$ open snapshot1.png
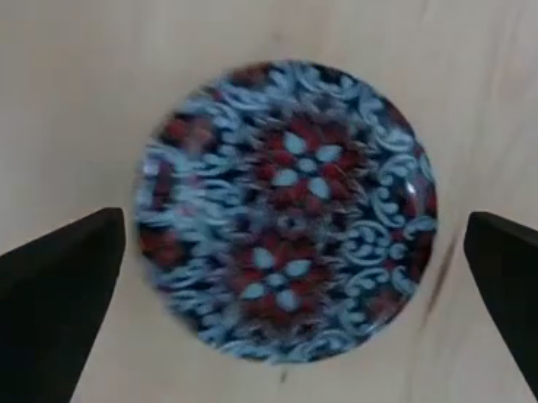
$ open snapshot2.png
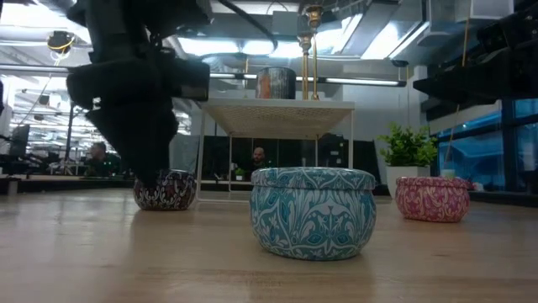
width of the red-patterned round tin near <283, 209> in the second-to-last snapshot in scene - 0.062 m.
